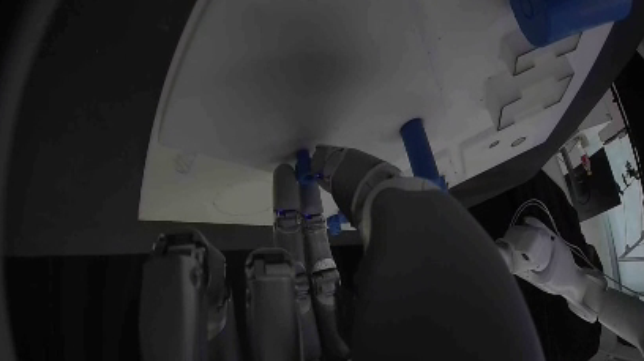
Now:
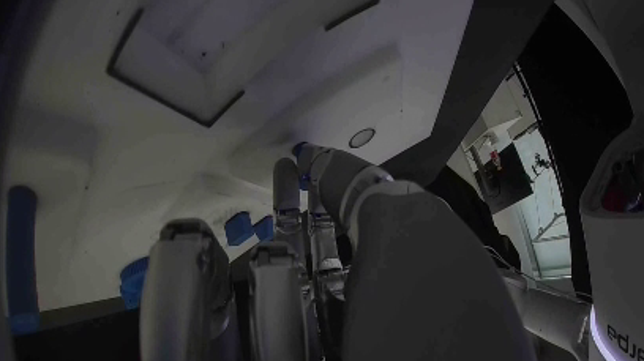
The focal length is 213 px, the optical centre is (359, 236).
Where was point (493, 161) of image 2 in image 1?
[583, 165]
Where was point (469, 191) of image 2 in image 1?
[559, 195]
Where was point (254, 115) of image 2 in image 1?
[489, 125]
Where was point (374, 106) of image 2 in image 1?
[530, 127]
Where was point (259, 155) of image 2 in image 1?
[477, 143]
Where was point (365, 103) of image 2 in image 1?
[528, 125]
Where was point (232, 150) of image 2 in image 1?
[470, 138]
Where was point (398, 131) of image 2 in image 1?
[532, 139]
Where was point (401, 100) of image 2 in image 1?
[541, 124]
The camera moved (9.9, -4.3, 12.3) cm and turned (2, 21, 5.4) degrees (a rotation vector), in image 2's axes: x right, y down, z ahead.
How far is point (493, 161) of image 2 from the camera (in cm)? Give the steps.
Match in image 1: (583, 165)
Lens distortion: too large to triangulate
Depth ≈ 141.6 cm
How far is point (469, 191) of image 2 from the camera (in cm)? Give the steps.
Match in image 1: (559, 195)
Lens distortion: too large to triangulate
Depth ≈ 137.0 cm
